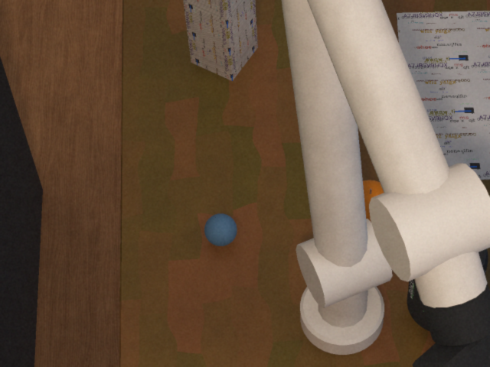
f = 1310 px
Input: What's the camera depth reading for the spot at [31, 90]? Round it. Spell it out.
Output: Three hundred one centimetres
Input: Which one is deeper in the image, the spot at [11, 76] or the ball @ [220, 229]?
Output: The spot at [11, 76]
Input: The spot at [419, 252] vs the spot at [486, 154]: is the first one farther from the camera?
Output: No
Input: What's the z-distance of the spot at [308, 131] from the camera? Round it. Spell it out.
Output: One hundred thirty-six centimetres
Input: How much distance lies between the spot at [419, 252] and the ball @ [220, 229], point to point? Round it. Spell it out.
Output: Sixty centimetres
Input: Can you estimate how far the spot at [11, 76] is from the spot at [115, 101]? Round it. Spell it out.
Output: Twenty-six centimetres
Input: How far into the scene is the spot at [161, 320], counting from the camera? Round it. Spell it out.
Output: One hundred sixty-seven centimetres
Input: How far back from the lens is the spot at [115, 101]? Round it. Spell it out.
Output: Two hundred ninety-eight centimetres
